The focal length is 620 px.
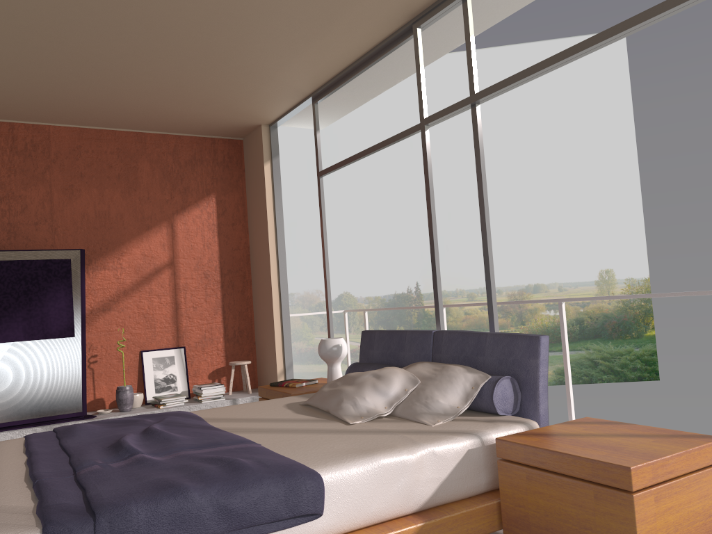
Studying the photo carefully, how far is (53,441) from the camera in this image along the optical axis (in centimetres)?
306

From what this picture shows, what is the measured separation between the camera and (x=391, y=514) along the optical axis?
7.75ft

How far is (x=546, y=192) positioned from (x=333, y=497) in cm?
2188

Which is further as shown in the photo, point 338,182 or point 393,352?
point 338,182

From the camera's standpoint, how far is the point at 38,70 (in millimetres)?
4859

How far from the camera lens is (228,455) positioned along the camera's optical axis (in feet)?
7.95

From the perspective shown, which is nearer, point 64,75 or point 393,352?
point 393,352

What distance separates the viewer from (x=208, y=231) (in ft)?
22.6

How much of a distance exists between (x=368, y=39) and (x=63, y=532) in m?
3.97

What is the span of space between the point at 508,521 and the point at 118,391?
4.49 m

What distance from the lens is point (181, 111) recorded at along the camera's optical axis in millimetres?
6079

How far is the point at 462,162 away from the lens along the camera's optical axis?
23.2 metres

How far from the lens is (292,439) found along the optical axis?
2.76m

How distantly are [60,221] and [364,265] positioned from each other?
17.8 meters

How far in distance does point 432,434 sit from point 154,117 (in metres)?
4.80

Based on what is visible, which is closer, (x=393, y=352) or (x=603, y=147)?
(x=393, y=352)

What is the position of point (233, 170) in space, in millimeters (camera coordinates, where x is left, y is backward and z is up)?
(1404, -7097, 1116)

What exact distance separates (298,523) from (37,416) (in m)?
4.25

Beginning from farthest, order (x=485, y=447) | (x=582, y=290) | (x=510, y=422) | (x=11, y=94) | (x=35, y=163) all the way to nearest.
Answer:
1. (x=582, y=290)
2. (x=35, y=163)
3. (x=11, y=94)
4. (x=510, y=422)
5. (x=485, y=447)

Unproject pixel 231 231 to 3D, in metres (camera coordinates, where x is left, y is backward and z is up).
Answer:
(1.42, -7.01, 0.40)

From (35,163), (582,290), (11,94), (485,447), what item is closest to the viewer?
(485,447)

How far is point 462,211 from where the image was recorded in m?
23.1

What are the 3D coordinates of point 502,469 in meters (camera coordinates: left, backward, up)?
(-0.59, -2.49, -0.82)
